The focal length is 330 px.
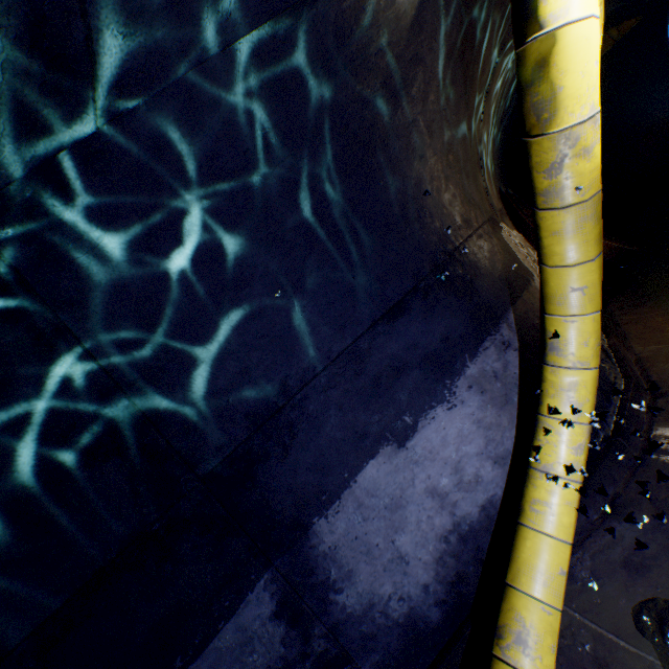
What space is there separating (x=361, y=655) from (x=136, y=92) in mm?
4205

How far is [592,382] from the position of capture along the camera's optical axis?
2771 millimetres

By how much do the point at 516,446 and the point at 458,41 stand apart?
3866 mm

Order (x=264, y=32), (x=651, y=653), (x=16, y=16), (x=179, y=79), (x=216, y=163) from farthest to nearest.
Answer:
1. (x=651, y=653)
2. (x=216, y=163)
3. (x=264, y=32)
4. (x=179, y=79)
5. (x=16, y=16)

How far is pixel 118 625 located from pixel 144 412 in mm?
1488

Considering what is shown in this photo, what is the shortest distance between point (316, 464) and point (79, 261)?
235 centimetres

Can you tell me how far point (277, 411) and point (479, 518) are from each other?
218cm

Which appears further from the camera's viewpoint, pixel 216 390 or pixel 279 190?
pixel 216 390

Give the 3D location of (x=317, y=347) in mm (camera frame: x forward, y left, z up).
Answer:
(3125, 161, -122)

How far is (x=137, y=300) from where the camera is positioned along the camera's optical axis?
2.29 metres

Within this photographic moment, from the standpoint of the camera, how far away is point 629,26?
8.31 metres

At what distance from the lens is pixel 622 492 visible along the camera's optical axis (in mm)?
3146

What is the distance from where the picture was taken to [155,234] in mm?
2158

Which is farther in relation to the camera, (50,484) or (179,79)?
(50,484)

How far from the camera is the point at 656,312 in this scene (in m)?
5.52

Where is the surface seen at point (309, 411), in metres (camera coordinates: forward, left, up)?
(3.10, 0.23, -0.71)

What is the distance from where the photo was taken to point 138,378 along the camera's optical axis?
2.51 meters

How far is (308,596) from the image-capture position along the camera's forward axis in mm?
2859

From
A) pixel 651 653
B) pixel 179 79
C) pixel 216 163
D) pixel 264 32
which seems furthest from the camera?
pixel 651 653

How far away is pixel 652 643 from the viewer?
7.84 ft

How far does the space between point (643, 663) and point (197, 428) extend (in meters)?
3.68

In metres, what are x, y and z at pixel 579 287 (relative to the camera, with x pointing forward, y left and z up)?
(2.59, -1.90, 0.36)
